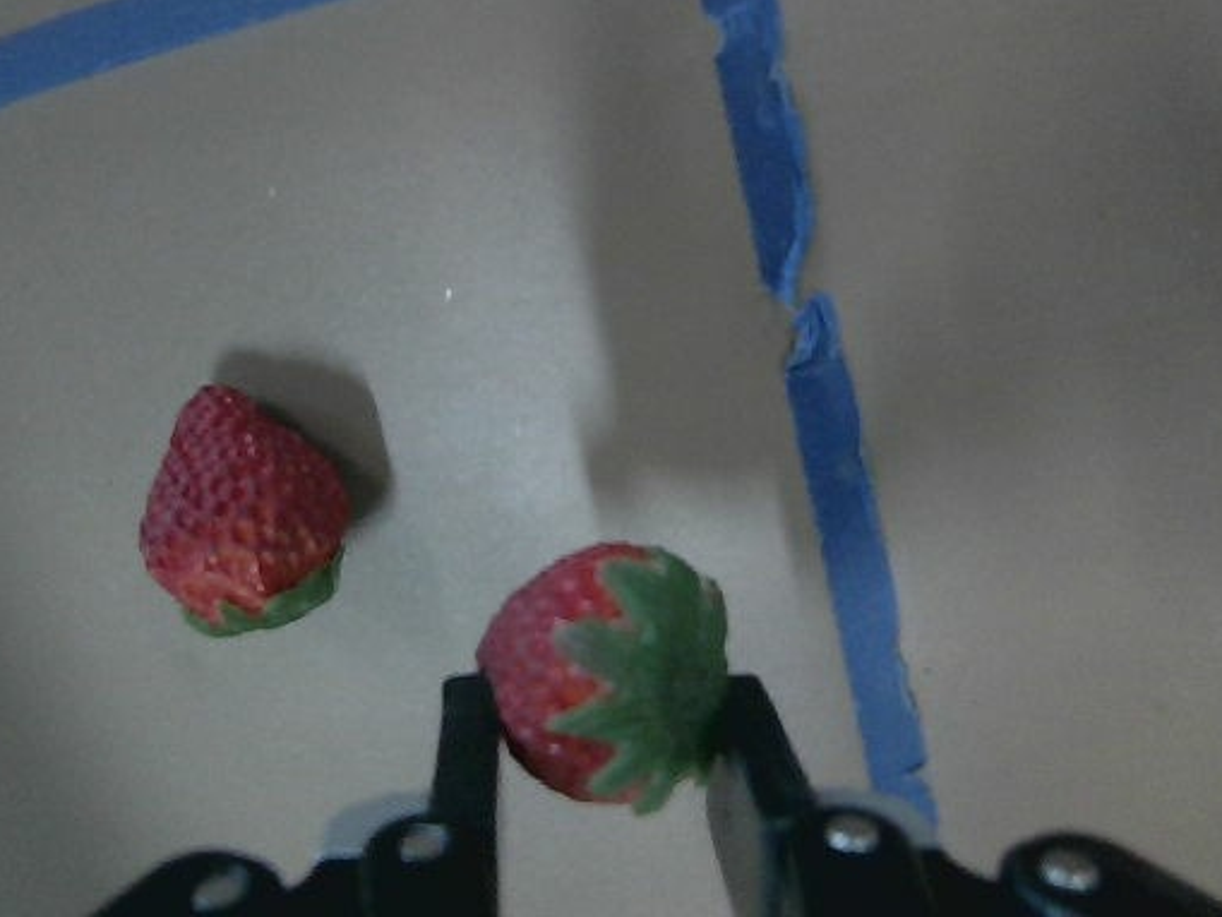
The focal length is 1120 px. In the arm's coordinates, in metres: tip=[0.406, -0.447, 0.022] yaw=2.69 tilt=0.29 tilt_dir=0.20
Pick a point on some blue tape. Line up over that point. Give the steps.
Blue tape: pixel (822, 399)
Going straight down, the gripper lands at: (604, 745)
Error right in the image ≈ 0.029 m
Error up in the image ≈ 0.045 m
Image right, in the arm's axes = (cos(yaw), sin(yaw)) = (cos(2.69), sin(2.69)) = (-0.900, 0.436)
Image up, in the arm's axes = (-sin(yaw), cos(yaw)) = (-0.436, -0.900)
Move = error right · image right + error up · image up = 0.029 · (-0.900, 0.436) + 0.045 · (-0.436, -0.900) = (-0.046, -0.028) m
New position = tip + move = (0.406, -0.447) + (-0.046, -0.028) = (0.360, -0.475) m
Distance to move = √((-0.046)² + (-0.028)²) = 0.054 m
Already lined up (within 0.02 m)? 0.054 ≥ 0.02, so no
